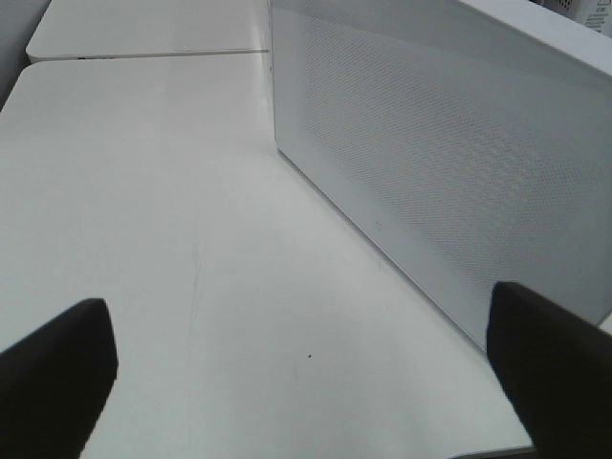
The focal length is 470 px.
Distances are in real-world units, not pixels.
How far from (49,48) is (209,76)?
0.818 ft

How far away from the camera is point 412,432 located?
342mm

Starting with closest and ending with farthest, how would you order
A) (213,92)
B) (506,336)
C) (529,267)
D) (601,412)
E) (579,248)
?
(601,412) → (506,336) → (579,248) → (529,267) → (213,92)

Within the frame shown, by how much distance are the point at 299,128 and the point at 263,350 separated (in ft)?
0.714

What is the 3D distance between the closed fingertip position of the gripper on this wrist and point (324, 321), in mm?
287

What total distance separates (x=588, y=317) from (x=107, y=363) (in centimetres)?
26.6

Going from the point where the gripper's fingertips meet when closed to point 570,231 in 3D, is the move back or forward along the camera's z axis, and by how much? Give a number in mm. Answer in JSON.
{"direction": "forward", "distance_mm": 138}

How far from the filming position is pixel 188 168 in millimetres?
526

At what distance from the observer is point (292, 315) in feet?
1.326

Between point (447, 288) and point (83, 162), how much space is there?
0.407 metres

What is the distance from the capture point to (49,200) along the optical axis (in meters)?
0.490

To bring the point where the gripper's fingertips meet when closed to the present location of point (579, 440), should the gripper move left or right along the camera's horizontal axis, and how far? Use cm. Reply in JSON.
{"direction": "right", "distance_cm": 5.1}

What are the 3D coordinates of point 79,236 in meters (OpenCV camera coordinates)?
(-0.216, 0.027, 0.458)

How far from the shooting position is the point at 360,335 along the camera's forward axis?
0.392 meters

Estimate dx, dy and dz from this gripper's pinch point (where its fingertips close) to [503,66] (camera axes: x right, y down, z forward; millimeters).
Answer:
(104, -106, 128)

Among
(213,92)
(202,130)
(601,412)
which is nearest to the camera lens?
(601,412)

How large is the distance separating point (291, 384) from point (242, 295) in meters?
0.091

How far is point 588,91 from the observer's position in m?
0.216

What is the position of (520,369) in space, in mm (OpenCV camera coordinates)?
(49, 36, 107)

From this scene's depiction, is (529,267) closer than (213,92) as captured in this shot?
Yes

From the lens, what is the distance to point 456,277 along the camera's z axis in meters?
0.364

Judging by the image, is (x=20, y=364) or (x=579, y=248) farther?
(x=579, y=248)

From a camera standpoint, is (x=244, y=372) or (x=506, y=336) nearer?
(x=506, y=336)

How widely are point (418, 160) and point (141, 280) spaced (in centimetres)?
26.4

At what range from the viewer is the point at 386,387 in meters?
0.363

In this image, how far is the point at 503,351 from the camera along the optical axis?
11.5cm

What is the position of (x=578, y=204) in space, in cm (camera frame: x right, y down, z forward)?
(14.2, -0.2, 24.7)
